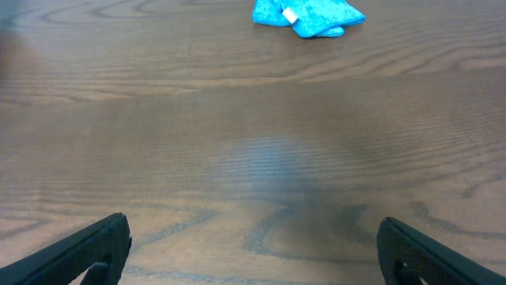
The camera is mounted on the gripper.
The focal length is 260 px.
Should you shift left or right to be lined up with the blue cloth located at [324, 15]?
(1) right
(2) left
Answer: (1)
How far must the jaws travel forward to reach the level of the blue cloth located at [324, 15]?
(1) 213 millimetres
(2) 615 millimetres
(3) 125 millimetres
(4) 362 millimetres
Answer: (4)
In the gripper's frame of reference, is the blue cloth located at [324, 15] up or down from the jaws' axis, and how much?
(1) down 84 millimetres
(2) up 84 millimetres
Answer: (2)
